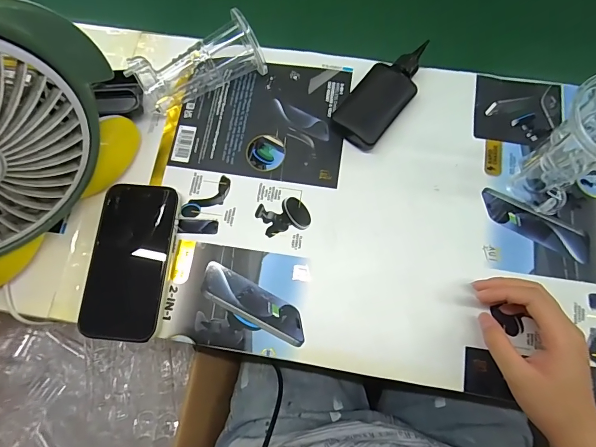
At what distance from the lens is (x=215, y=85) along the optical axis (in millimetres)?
425

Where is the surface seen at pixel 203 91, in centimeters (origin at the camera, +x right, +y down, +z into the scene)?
(-10.7, -15.0, 42.3)

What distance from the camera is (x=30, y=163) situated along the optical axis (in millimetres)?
306

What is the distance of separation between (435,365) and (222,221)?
0.25 meters

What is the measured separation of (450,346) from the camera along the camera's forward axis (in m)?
0.35

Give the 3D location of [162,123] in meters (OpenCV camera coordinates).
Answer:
(-0.151, -0.111, 0.414)

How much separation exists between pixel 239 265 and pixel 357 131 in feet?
0.60

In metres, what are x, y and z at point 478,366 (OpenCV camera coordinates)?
(0.167, 0.132, 0.346)

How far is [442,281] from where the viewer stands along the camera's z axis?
0.37m

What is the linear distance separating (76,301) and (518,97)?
1.684 ft

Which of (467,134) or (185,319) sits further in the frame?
(467,134)

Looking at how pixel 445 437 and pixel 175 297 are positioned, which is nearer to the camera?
pixel 175 297

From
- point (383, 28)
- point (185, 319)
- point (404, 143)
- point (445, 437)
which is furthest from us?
point (383, 28)

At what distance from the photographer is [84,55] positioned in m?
0.32

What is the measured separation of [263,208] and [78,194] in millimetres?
180

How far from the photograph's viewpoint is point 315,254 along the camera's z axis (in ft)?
1.22

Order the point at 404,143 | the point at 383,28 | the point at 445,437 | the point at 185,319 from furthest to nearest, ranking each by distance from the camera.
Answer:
the point at 383,28
the point at 445,437
the point at 404,143
the point at 185,319

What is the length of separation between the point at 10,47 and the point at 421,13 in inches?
47.68

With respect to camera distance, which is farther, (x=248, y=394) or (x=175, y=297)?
(x=248, y=394)

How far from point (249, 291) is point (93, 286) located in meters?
0.24

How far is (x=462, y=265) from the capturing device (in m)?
0.37

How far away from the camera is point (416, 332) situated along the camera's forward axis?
1.168ft

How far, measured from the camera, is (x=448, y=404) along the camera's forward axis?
1.560 ft
